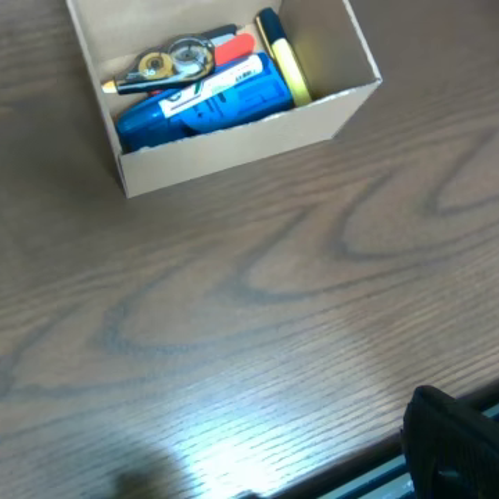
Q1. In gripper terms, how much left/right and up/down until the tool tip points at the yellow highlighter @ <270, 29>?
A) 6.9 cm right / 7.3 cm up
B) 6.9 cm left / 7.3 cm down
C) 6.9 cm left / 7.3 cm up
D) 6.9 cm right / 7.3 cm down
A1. A)

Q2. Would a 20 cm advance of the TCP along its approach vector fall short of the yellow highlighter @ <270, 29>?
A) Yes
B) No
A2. A)

